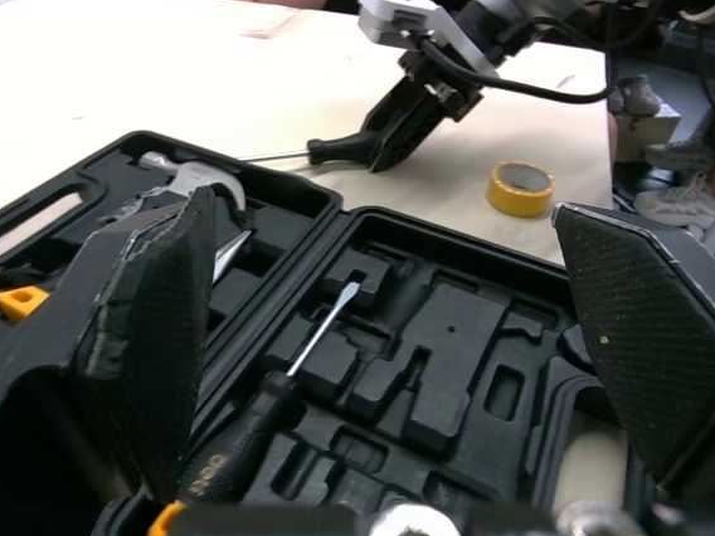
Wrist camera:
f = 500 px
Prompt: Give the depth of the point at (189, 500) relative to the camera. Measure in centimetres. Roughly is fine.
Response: Around 18 cm.

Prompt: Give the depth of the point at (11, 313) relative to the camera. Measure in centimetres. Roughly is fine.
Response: Around 25 cm.

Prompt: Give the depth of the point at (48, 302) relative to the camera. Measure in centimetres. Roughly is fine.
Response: Around 6 cm.

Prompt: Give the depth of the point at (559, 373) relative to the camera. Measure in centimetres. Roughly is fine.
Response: Around 24 cm.

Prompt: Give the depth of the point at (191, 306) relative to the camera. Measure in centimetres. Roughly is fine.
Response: Around 8 cm.

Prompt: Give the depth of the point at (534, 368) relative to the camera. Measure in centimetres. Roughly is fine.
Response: Around 26 cm.

